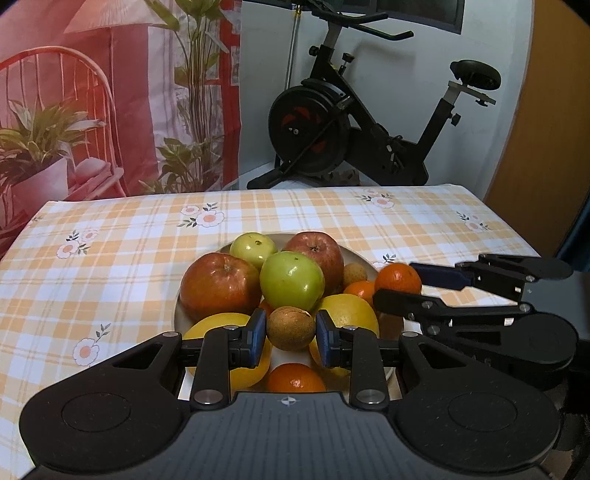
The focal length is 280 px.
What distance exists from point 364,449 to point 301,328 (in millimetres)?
97

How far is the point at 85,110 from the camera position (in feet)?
1.332

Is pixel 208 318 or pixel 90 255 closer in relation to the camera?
pixel 208 318

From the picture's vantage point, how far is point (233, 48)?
72.0cm

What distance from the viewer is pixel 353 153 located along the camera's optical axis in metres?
1.220

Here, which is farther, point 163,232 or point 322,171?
point 322,171

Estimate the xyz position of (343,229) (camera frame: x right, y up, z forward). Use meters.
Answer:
(0.072, 0.027, 0.360)

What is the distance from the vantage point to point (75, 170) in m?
0.443

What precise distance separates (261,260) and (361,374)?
184 mm

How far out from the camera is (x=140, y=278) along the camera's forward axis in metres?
0.269

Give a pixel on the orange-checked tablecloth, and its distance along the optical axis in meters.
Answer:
(110, 258), 0.287 meters

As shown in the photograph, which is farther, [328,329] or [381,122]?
[381,122]

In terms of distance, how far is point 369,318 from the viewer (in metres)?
0.191

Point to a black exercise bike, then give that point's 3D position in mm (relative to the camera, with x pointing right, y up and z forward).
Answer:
(354, 129), at (298, 554, 1152)

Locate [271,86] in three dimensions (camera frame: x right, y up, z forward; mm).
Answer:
(-97, 918, 1349)

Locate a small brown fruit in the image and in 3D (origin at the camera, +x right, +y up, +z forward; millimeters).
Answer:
[291,328], at (1, -40, 139)

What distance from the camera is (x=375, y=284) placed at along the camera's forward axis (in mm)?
205

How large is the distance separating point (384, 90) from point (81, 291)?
146.3cm

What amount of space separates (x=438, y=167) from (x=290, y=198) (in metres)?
1.169

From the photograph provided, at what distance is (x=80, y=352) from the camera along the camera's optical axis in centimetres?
19.0

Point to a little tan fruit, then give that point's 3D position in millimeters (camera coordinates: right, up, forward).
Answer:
(355, 273), at (64, -22, 258)
